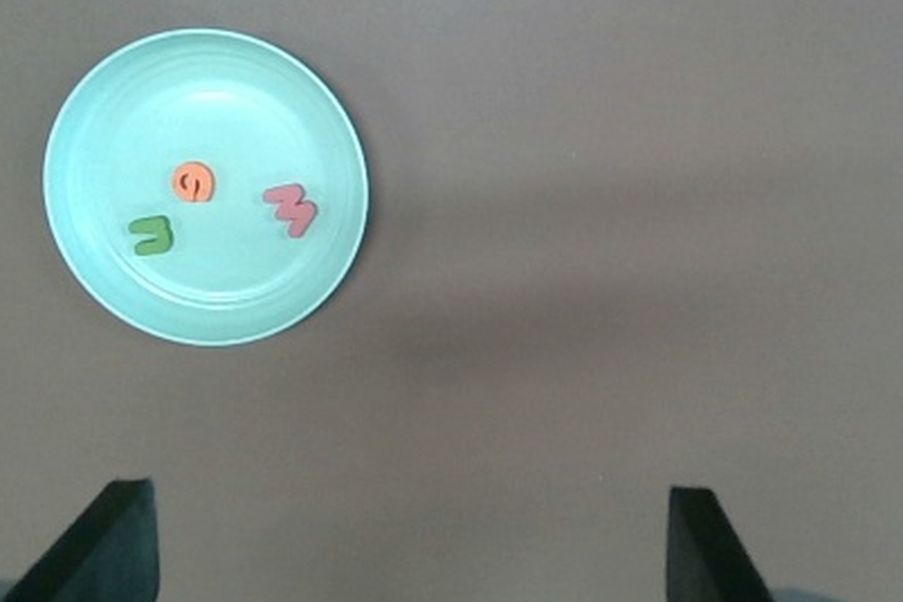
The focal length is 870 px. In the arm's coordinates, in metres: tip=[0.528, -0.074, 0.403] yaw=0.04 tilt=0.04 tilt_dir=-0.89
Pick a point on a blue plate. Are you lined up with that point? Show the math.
Blue plate: at (205, 171)
Going straight down, the gripper lands at: (440, 189)
Offset right in the image ≈ -0.149 m
Offset up in the image ≈ 0.015 m
Image right, in the arm's axes = (cos(yaw), sin(yaw)) = (cos(0.04), sin(0.04)) = (0.999, 0.040)
Image up, in the arm's axes = (-sin(yaw), cos(yaw)) = (-0.040, 0.999)
Move = offset right × image right + offset up × image up = -0.149 × (0.999, 0.040) + 0.015 × (-0.040, 0.999) = (-0.149, 0.009) m
New position = tip + move = (0.528, -0.074) + (-0.149, 0.009) = (0.379, -0.065) m
Distance to move = √((-0.149)² + 0.009²) = 0.149 m
Lined up (within 0.02 m)? 0.149 ≥ 0.02, so no
